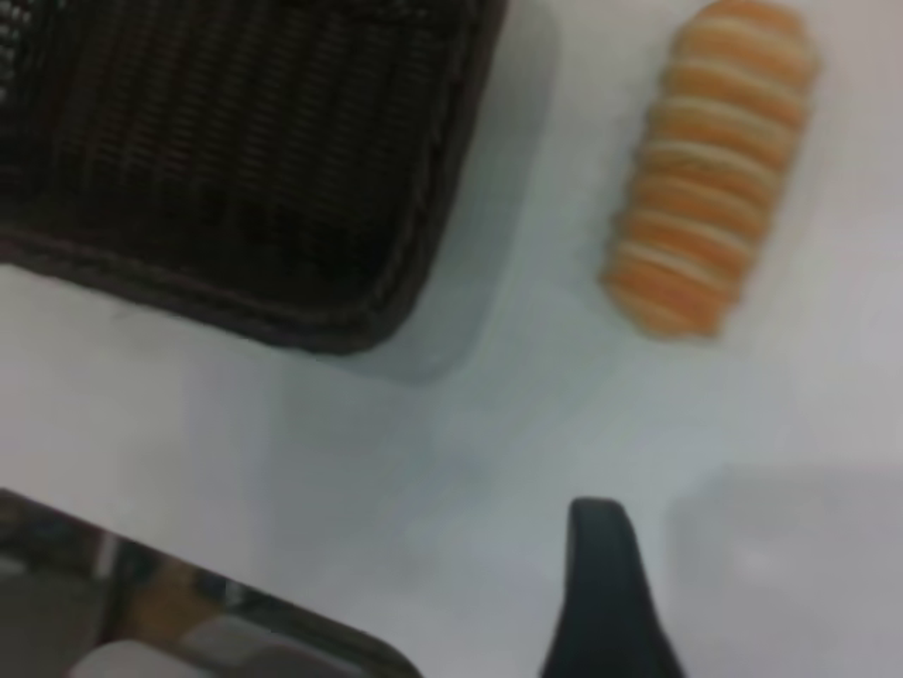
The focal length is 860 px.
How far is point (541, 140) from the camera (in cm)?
40.6
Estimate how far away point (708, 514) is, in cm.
36.0
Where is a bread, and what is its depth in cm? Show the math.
Location: (713, 170)
Opposite edges: (640, 143), (780, 192)
Size in the image = √((780 - 640)² + (192 - 143)²) = 148 px
True size ≈ 5.9 cm
Depth = focal length · true size / size in the image = 860 · 5.9 / 148 = 34.3 cm
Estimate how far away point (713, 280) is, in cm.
33.9
